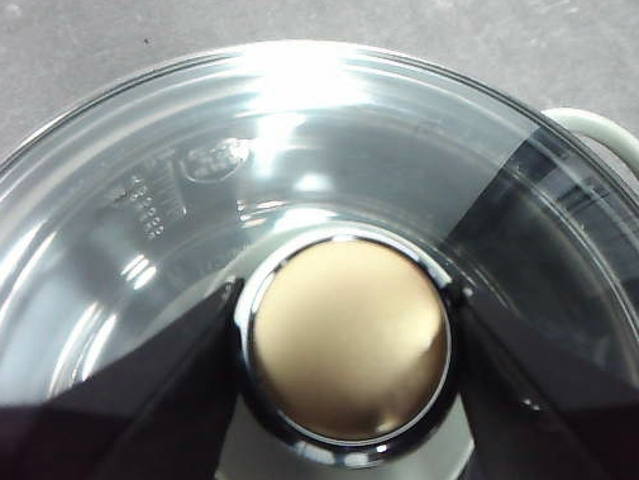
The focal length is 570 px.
- distance gripper fingertips→the knob @ (348, 337)?
1. 2.4 centimetres
2. 0.6 centimetres
3. 1.2 centimetres
- 1
- L/R offset to the lid @ (123, 193) from the tips?
1. left 8.0 centimetres
2. right 8.0 centimetres
- 1
- I need the approach-axis distance from the fingertips to the lid @ (123, 193).
1. 11.9 centimetres
2. 7.7 centimetres
- 2
